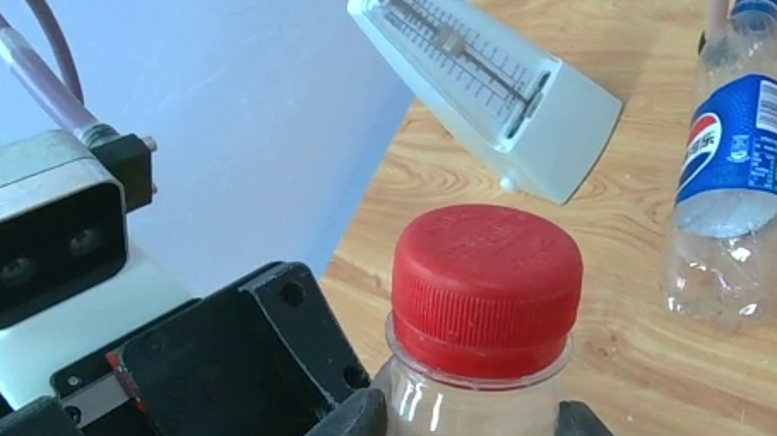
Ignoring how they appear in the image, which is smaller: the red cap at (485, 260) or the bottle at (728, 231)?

red cap

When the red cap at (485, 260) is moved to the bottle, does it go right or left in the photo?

right

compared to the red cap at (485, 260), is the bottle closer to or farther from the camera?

farther

